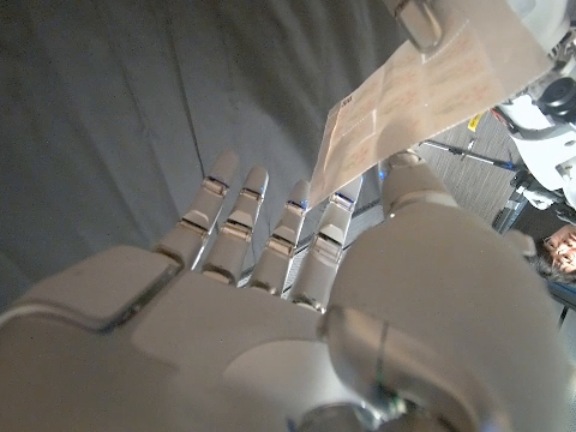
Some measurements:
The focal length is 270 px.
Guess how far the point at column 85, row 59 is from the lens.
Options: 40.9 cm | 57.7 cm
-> 40.9 cm
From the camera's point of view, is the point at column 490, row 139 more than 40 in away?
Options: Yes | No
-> Yes
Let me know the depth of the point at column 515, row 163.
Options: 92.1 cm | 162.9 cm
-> 162.9 cm
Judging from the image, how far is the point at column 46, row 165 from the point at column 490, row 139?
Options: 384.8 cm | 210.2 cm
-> 210.2 cm
